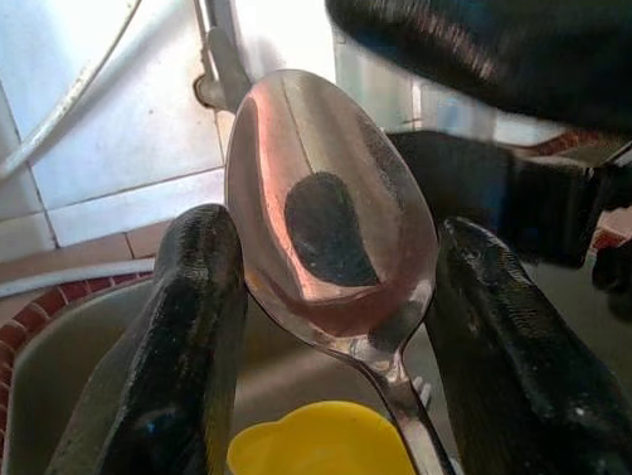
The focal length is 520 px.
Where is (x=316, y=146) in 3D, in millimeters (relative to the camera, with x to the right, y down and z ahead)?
(0, -21, 119)

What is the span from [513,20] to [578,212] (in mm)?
75

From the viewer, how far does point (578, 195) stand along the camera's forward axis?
124mm

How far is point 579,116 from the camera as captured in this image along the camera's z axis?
0.231ft

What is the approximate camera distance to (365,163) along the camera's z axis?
4.54 inches

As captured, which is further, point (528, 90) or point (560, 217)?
point (560, 217)

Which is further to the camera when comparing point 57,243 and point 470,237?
point 57,243

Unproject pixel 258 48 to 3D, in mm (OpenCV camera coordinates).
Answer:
(-54, -176, 466)

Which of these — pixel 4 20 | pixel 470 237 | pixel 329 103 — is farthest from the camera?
pixel 4 20

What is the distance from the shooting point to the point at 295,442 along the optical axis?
367mm

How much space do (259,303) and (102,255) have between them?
1.147ft

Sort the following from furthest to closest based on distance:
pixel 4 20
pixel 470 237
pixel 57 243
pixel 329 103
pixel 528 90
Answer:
1. pixel 57 243
2. pixel 4 20
3. pixel 329 103
4. pixel 470 237
5. pixel 528 90

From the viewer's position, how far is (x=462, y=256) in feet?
0.30

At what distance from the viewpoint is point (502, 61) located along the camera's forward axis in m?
0.07

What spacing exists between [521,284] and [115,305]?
0.36 meters

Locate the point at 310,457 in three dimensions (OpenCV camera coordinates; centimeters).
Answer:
(-0.4, 15.8, 36.4)

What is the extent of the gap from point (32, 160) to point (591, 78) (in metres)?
0.44

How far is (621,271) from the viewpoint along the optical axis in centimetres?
12.1

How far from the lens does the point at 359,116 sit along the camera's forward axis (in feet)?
0.40

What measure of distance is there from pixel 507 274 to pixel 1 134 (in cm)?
42.8

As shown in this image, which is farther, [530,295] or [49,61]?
[49,61]

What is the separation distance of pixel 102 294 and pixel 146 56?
202 mm

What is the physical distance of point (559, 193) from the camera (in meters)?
0.13
